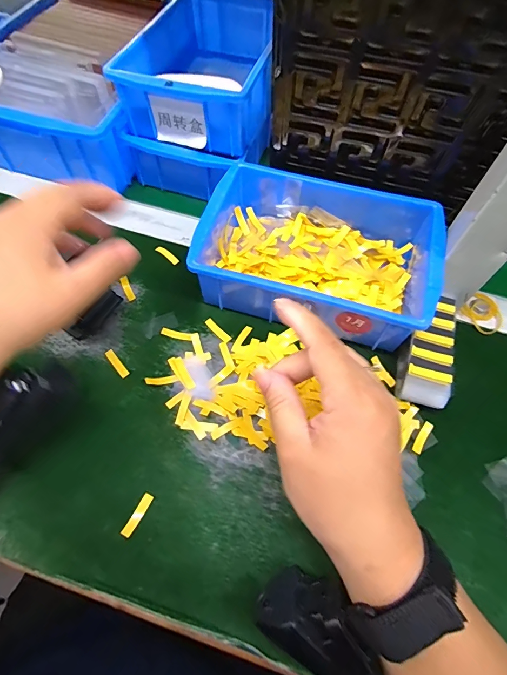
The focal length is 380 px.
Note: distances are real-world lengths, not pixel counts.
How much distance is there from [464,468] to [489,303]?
0.17 meters

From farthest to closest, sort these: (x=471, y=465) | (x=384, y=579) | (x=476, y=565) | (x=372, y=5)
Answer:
(x=471, y=465) > (x=476, y=565) > (x=372, y=5) > (x=384, y=579)

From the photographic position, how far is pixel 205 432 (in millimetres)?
300

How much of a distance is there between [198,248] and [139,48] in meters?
0.22

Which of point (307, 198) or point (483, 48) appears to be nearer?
point (483, 48)

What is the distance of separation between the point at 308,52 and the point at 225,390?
0.835 ft

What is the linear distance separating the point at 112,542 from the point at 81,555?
21 millimetres

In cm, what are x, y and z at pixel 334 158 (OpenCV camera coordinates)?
(7.3, -16.1, 34.2)

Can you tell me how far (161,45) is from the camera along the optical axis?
0.39 m

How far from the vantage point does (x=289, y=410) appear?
203 millimetres

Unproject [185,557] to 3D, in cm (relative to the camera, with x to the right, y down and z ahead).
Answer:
(-4.7, 14.9, 25.9)

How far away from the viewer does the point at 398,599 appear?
17.3 centimetres

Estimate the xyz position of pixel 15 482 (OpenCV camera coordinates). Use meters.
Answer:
(-0.174, 0.106, 0.279)

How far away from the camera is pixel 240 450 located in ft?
0.96

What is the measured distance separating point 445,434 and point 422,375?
55 millimetres

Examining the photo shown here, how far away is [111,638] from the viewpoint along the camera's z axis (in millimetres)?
301

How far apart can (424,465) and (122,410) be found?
0.789 ft

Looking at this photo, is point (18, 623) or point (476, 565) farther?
point (18, 623)

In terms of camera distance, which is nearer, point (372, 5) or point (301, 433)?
point (301, 433)

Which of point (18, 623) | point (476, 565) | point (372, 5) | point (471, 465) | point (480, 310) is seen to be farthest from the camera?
point (18, 623)

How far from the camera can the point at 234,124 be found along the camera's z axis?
0.34 m

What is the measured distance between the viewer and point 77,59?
408 mm

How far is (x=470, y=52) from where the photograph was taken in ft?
0.78
